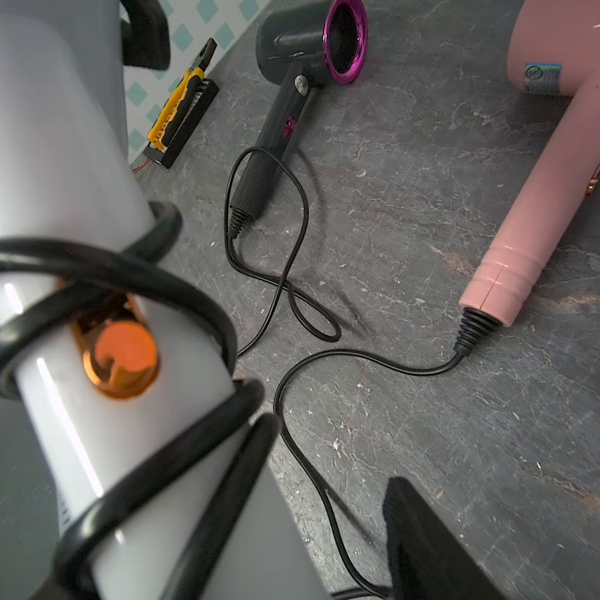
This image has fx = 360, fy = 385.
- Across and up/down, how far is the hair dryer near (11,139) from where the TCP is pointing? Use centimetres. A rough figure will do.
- 4 cm left / 8 cm up
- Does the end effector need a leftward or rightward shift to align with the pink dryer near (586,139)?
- right
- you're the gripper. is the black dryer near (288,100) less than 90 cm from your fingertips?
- yes
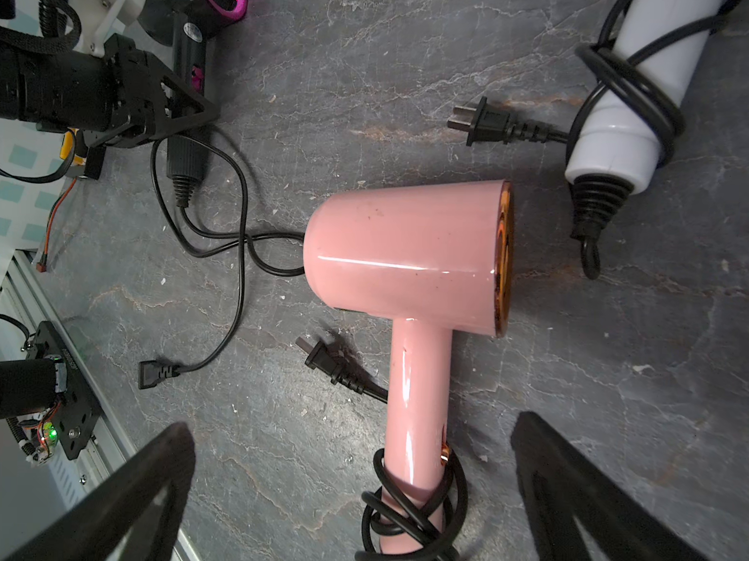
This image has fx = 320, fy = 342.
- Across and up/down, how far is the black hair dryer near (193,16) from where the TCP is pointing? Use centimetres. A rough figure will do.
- 17 cm left / 16 cm up
